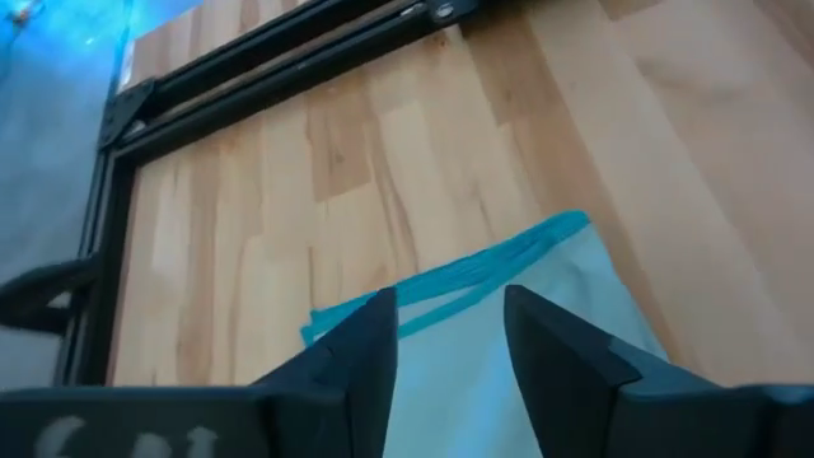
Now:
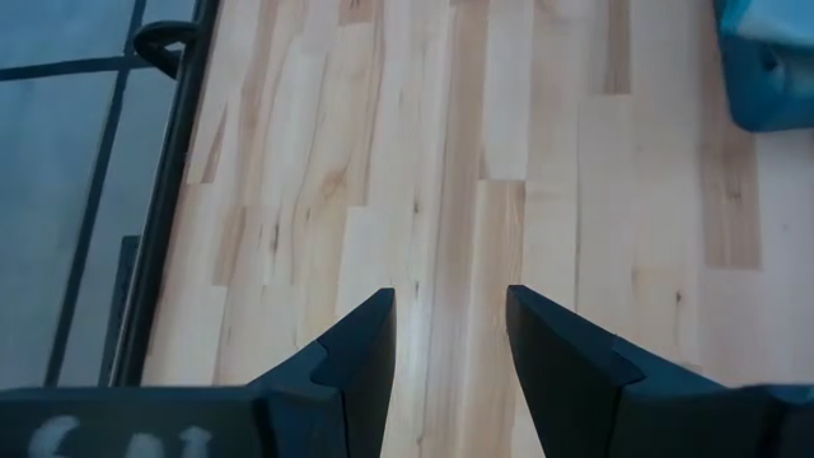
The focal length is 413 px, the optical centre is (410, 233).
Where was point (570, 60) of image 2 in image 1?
[785, 150]
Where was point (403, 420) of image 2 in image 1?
out of view
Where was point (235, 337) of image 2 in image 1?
out of view
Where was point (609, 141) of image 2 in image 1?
out of view
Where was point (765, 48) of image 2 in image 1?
out of view
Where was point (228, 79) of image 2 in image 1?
[152, 332]
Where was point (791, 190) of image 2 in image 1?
out of view
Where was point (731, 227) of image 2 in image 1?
out of view
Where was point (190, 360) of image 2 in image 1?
out of view
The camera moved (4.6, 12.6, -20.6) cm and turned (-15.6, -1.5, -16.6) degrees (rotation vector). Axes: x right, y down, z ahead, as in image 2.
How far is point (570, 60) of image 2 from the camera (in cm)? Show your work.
In image 1: (785, 150)
Lens distortion: small
With the camera's turn undone = (785, 150) rotated by (15.6, 1.5, 16.6) degrees = (854, 149)
Shift in x = 854 - 570 = 284 px
Pixels from centre = 854 - 410 = 444 px
Depth = (focal length · move right - pixels from centre · move ahead) / shift = (413 · 4.6 - 444 · (-20.6)) / 284 = (1899.8 - (-9146.4)) / 284 = 11046.2 / 284 = 38.9 cm
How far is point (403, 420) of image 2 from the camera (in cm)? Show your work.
In image 1: out of view, so can't triangulate
Estimated depth ≈ 36.3 cm
